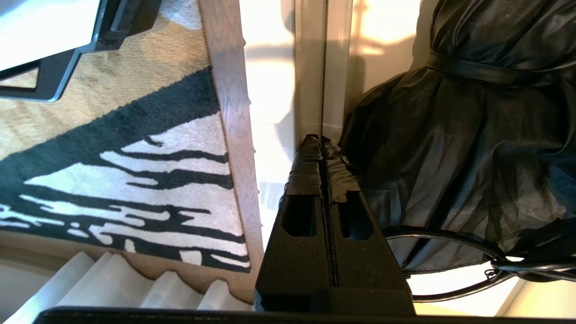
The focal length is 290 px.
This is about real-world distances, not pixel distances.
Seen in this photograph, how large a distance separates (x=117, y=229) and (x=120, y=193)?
15.7cm

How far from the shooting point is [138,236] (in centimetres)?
83.5

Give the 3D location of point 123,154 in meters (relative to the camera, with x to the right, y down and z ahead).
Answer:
(-0.386, -0.021, 0.675)

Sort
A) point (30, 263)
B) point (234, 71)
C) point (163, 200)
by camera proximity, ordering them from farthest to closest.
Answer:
point (30, 263), point (163, 200), point (234, 71)

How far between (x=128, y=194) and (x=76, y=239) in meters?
0.349

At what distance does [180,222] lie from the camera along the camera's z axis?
76.2cm

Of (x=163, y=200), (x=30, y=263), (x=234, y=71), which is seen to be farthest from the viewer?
(x=30, y=263)

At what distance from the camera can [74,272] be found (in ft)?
2.989

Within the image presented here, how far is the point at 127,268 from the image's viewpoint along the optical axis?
36.21 inches

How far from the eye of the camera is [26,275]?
0.994 m

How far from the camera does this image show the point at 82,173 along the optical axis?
2.438 feet

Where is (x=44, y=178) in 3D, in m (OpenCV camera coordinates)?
(-0.669, 0.042, 0.784)

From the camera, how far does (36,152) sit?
73.6cm

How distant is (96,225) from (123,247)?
0.342 ft

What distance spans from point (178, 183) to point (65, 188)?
0.369 metres

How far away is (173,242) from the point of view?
81.4 cm

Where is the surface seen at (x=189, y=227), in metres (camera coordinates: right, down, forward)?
(-0.262, 0.170, 0.766)

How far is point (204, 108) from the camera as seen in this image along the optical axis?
56.7cm

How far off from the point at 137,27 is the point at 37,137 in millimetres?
519

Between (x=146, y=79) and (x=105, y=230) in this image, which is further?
(x=105, y=230)

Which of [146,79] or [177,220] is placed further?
[177,220]

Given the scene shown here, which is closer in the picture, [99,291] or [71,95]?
[71,95]

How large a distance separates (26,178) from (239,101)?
27.67 inches
